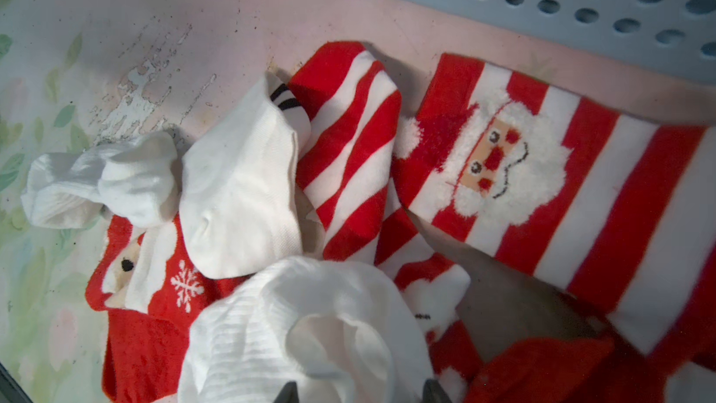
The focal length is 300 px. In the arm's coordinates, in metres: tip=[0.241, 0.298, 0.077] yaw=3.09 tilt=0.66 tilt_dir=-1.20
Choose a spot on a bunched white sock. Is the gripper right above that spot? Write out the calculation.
Bunched white sock: at (293, 338)
Where the gripper would land: (354, 392)
Gap right in the image ~ -0.020 m
Gap up in the image ~ 0.016 m
Image right, in the arm's axes = (cos(yaw), sin(yaw)) = (cos(3.09), sin(3.09)) = (-0.999, 0.052)
Image up, in the arm's axes = (-sin(yaw), cos(yaw)) = (-0.052, -0.999)
Move = gap right * image right + gap up * image up = -0.020 * (-0.999, 0.052) + 0.016 * (-0.052, -0.999) = (0.019, -0.017) m
Goal = tip + move = (0.241, 0.298) + (0.019, -0.017) = (0.260, 0.281) m
Length of the move = sqrt(0.019**2 + (-0.017)**2) = 0.025 m
Lined up (within 0.02 m)? 0.025 >= 0.02, so no
